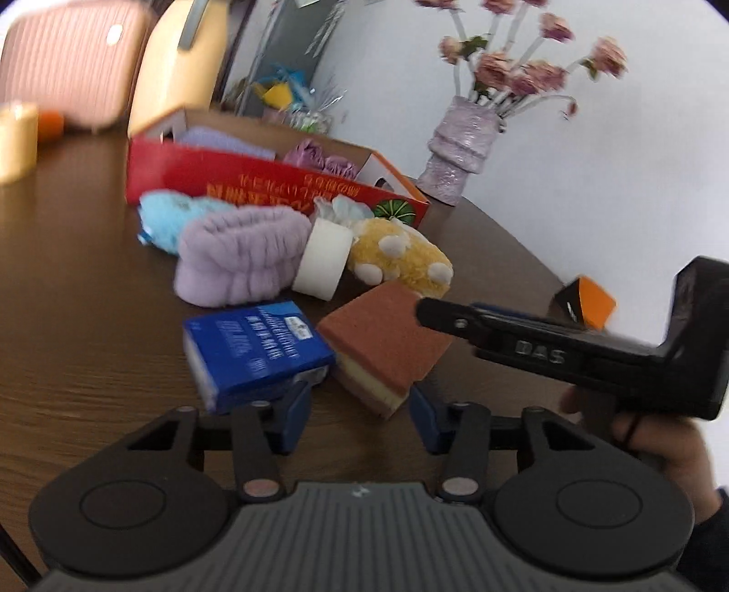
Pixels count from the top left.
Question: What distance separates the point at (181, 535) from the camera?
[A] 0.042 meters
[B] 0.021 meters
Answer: [A] 0.042 meters

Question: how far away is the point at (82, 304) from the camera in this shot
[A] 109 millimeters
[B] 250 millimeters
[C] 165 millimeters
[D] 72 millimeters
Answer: [C] 165 millimeters

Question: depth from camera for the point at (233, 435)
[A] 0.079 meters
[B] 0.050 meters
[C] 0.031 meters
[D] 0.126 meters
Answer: [A] 0.079 meters

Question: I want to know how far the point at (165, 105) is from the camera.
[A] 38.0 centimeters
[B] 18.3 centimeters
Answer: [A] 38.0 centimeters

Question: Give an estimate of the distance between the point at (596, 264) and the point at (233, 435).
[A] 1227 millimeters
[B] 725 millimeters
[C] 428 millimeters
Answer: [B] 725 millimeters

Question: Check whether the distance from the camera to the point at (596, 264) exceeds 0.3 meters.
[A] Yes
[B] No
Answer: [A] Yes

